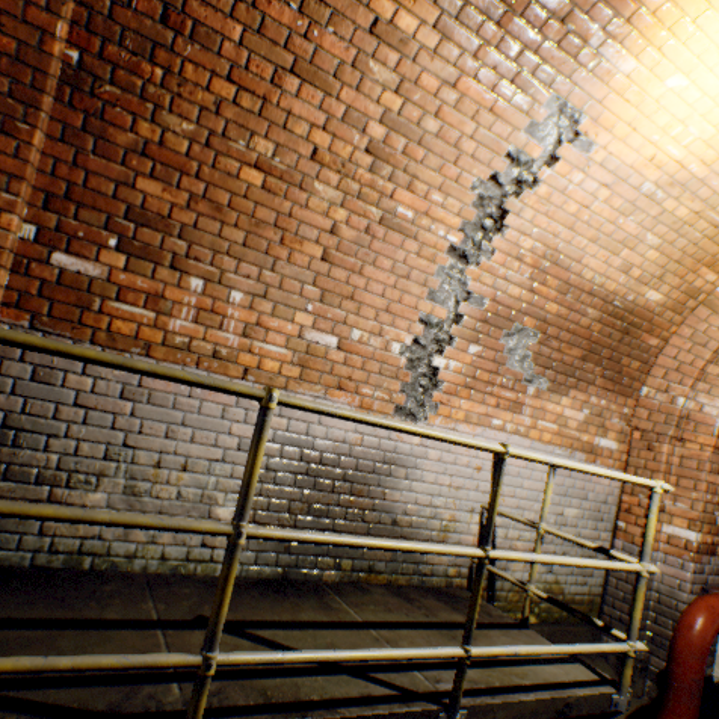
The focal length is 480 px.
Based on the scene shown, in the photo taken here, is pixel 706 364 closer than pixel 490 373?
No

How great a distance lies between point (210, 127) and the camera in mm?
2760

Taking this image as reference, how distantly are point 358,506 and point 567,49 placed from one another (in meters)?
3.25

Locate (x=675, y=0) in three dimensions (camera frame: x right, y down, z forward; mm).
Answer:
(1693, -1938, 2807)

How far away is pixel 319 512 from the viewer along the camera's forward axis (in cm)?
346

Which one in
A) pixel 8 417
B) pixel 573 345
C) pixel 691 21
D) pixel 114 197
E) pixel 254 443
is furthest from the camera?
pixel 573 345

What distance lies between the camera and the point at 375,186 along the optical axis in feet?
10.8

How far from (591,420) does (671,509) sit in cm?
112

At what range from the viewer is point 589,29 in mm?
2917

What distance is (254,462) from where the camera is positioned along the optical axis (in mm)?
1734

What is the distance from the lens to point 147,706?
171 cm

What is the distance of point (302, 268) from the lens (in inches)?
129

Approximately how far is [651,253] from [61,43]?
454 centimetres

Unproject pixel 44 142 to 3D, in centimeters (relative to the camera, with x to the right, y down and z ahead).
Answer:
(-168, -115, 245)

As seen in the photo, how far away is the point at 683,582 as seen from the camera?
4696 mm

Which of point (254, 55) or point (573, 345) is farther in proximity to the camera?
point (573, 345)

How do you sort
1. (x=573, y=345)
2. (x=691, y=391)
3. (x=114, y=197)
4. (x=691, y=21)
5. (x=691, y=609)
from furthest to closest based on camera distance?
(x=691, y=391) > (x=573, y=345) > (x=691, y=609) > (x=691, y=21) > (x=114, y=197)

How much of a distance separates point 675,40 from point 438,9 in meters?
1.42

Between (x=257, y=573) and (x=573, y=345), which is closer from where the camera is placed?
(x=257, y=573)

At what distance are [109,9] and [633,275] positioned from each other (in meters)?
4.39

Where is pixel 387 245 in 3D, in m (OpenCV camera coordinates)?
(0.18, -0.82, 3.51)

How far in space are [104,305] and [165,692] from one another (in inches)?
77.8

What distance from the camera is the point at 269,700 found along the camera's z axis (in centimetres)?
195
